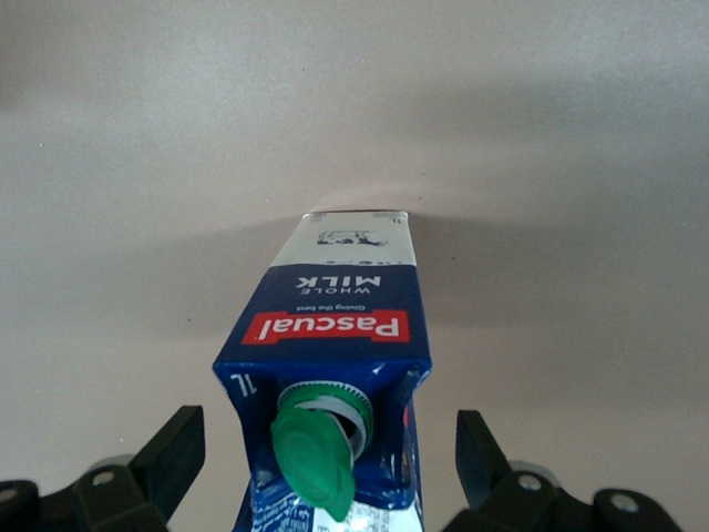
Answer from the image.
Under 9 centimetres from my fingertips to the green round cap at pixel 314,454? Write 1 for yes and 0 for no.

1

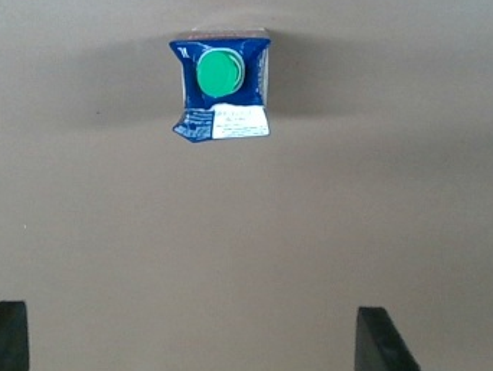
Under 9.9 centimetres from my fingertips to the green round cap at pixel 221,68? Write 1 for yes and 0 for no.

0

